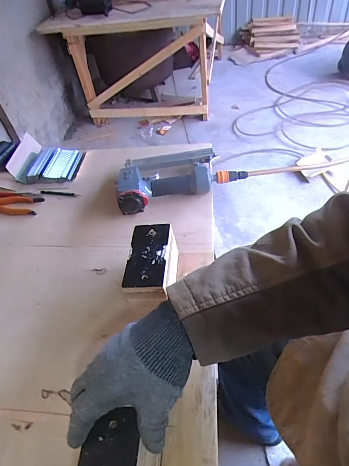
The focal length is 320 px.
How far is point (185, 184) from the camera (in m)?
0.67
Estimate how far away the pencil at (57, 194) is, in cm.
72.7
